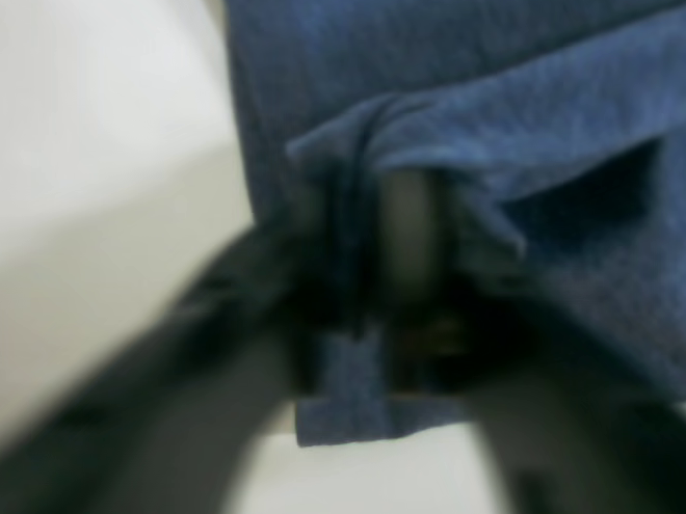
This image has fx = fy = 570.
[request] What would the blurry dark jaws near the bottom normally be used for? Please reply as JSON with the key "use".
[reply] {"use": "gripping and holding things"}
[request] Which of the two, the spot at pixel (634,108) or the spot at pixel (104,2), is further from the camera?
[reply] the spot at pixel (104,2)
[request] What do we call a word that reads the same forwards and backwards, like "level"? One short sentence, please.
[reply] A word like that is called a palindrome.
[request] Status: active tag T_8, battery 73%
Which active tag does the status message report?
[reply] T_8
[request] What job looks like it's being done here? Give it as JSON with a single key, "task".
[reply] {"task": "handling a piece of fabric, perhaps to fold or straighten it"}
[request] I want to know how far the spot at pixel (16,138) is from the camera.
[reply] 19.2 centimetres
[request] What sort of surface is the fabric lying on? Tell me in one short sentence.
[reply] The fabric is lying on a pale, off-white surface.
